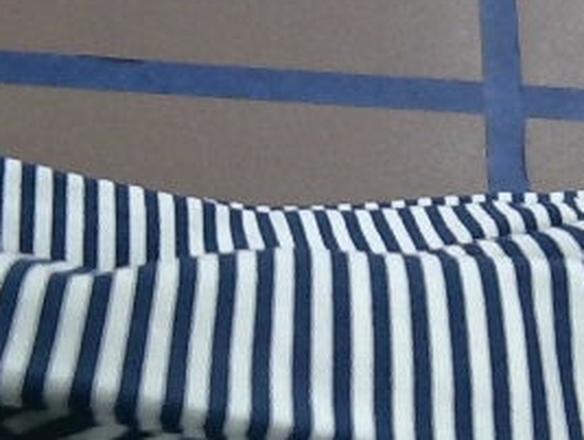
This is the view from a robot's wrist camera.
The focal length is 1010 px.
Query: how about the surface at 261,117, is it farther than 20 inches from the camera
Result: No.
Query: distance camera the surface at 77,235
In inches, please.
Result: 8.5
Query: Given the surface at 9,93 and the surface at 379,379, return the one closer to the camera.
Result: surface at 379,379
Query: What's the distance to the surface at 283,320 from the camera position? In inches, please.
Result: 6.7
